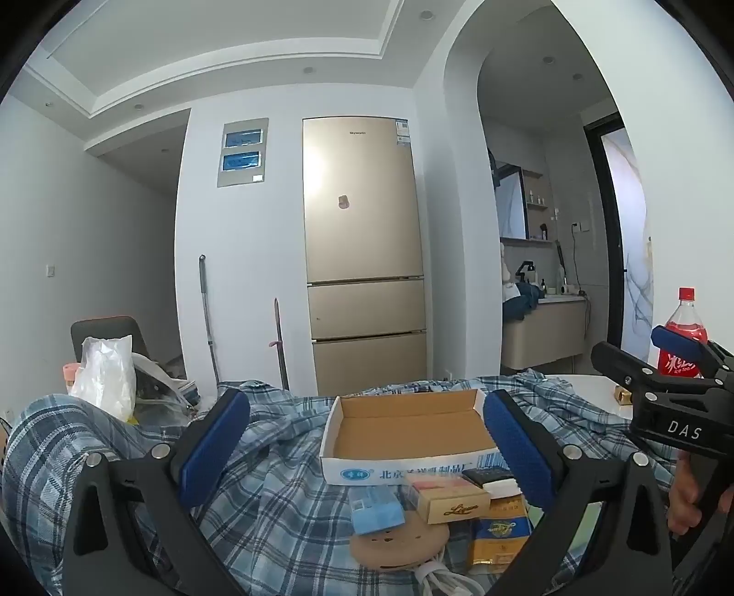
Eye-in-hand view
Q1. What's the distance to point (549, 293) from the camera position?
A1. 189.7 cm

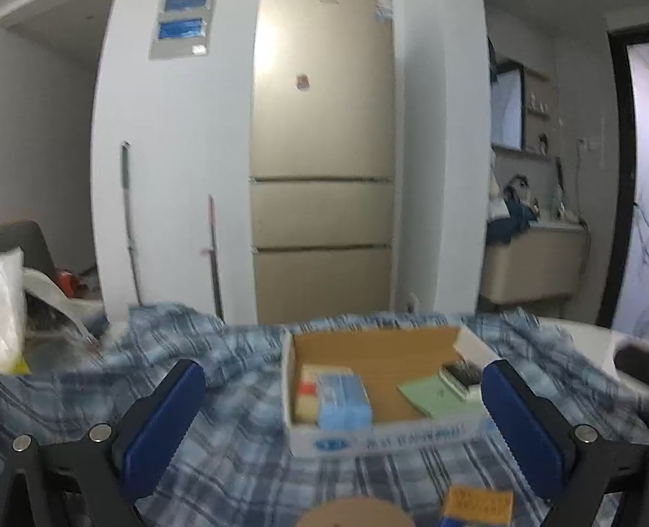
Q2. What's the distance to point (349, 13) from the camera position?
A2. 100.6 cm

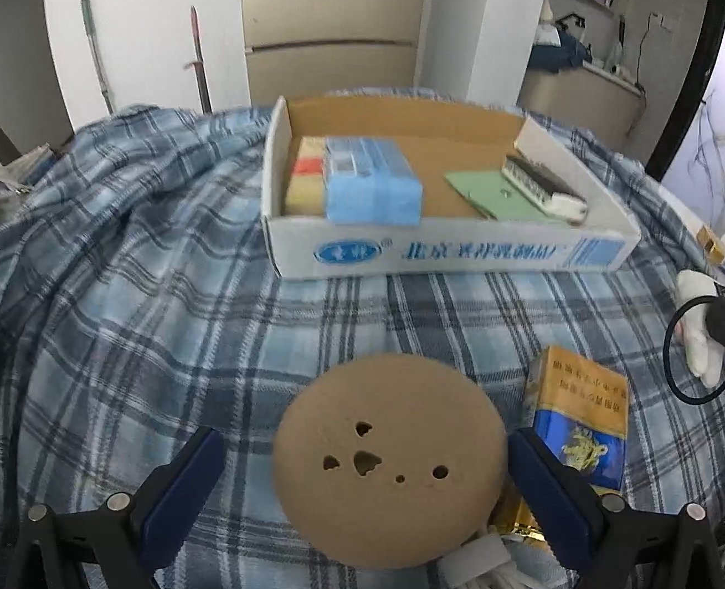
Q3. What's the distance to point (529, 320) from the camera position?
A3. 17.1 cm

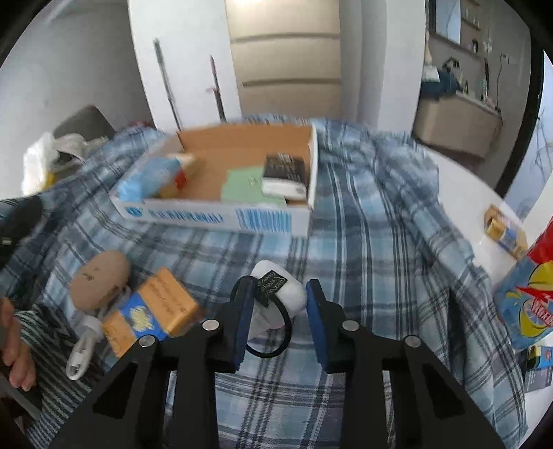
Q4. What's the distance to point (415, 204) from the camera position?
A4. 17.5 cm

